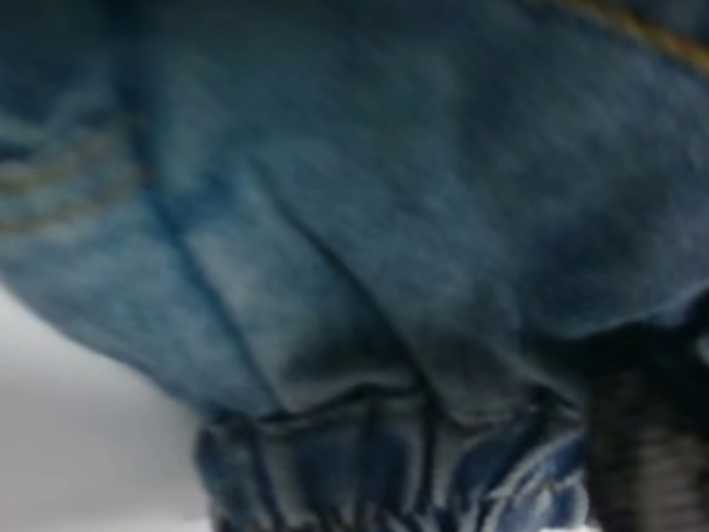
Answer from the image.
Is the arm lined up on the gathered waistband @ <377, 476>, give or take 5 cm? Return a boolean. True
